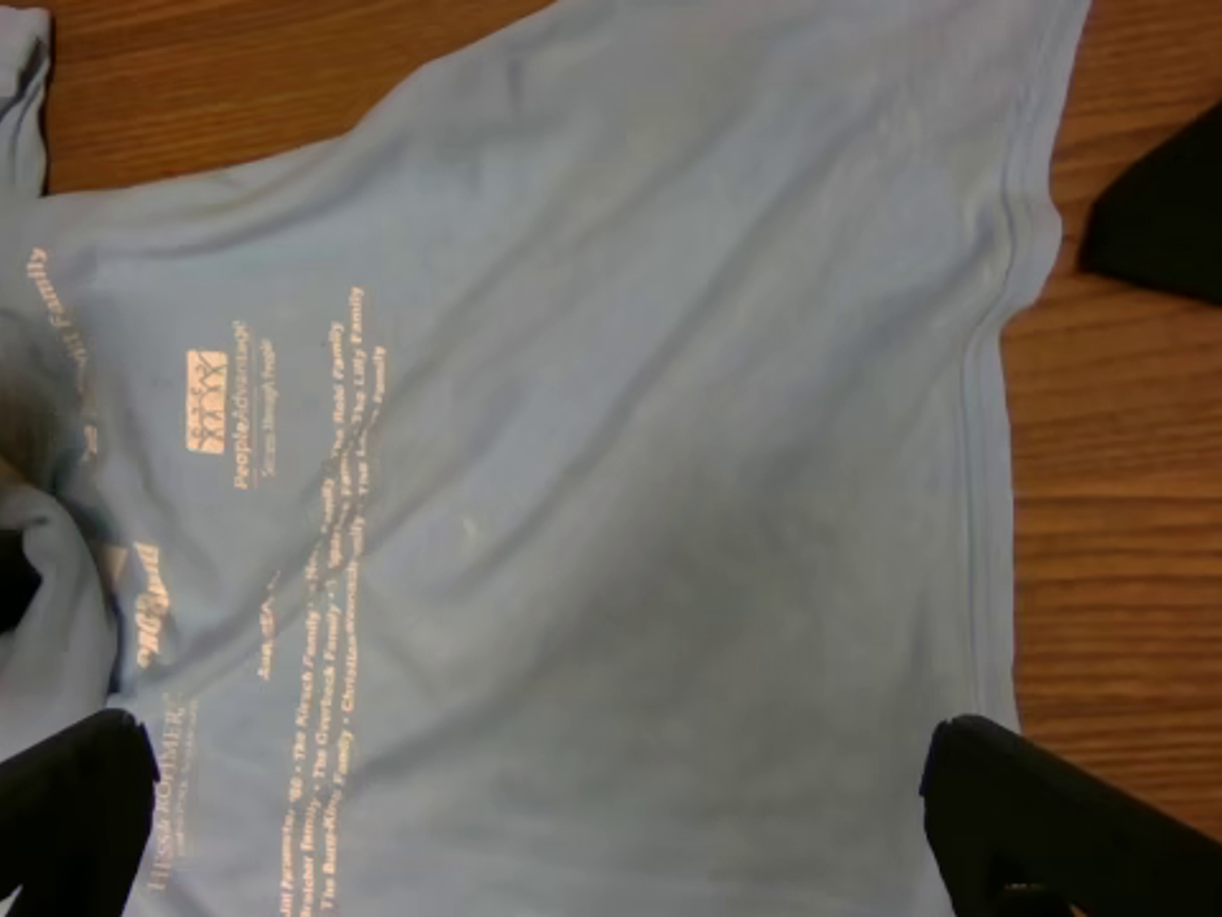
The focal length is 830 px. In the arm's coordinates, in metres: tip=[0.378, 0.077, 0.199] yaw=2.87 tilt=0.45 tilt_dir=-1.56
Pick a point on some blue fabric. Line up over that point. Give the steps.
Blue fabric: at (490, 393)
Where the gripper would land: (615, 553)
Offset right in the image ≈ -0.047 m
Offset up in the image ≈ 0.058 m
Image right, in the arm's axes = (cos(yaw), sin(yaw)) = (cos(2.87), sin(2.87)) = (-0.963, 0.268)
Image up, in the arm's axes = (-sin(yaw), cos(yaw)) = (-0.268, -0.963)
Move = offset right · image right + offset up · image up = -0.047 · (-0.963, 0.268) + 0.058 · (-0.268, -0.963) = (0.030, -0.068) m
Target = tip + move = (0.378, 0.077) + (0.030, -0.068) = (0.408, 0.009) m
Distance to move = √(0.030² + (-0.068)²) = 0.074 m
Lined up before moving (within 0.02 m)? 0.074 ≥ 0.02, so no
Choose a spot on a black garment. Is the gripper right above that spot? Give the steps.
Black garment: at (1220, 227)
Where the gripper would land: (615, 553)
Offset right in the image ≈ 0.194 m
Offset up in the image ≈ 0.111 m
Image right, in the arm's axes = (cos(yaw), sin(yaw)) = (cos(2.87), sin(2.87)) = (-0.963, 0.268)
Image up, in the arm's axes = (-sin(yaw), cos(yaw)) = (-0.268, -0.963)
Move = offset right · image right + offset up · image up = 0.194 · (-0.963, 0.268) + 0.111 · (-0.268, -0.963) = (-0.217, -0.055) m
Target = tip + move = (0.378, 0.077) + (-0.217, -0.055) = (0.161, 0.022) m
Distance to move = √((-0.217)² + (-0.055)²) = 0.224 m
Lined up (within 0.02 m)? 0.224 ≥ 0.02, so no
